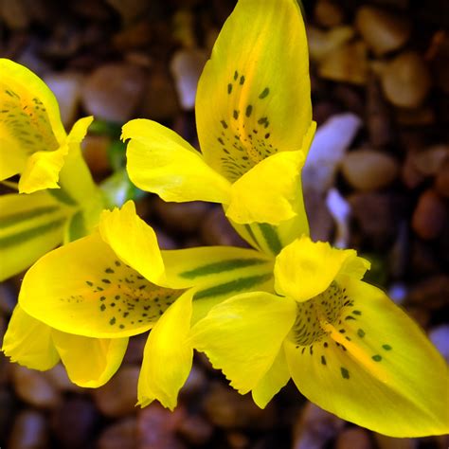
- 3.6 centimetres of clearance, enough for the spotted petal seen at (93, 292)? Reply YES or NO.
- YES
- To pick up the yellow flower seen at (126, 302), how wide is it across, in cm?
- 3.5 centimetres
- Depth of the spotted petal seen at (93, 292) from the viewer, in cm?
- 19.8 centimetres
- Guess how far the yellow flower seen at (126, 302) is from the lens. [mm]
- 199 millimetres
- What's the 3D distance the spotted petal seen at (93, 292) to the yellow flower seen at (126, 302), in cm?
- 0.6 centimetres
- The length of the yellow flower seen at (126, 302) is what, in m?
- 0.049 metres
